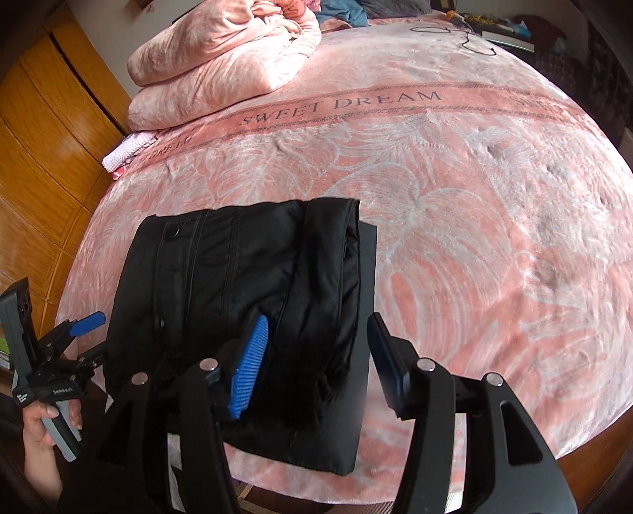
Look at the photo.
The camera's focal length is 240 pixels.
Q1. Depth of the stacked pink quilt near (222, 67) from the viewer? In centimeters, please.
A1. ~45.1cm.

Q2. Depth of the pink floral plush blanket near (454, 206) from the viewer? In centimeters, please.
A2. ~23.0cm.

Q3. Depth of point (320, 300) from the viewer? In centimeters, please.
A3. ~14.7cm.

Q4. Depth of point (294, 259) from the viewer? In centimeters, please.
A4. ~16.1cm.

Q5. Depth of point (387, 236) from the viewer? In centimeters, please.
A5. ~23.9cm.

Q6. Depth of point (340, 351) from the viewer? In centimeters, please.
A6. ~13.6cm.

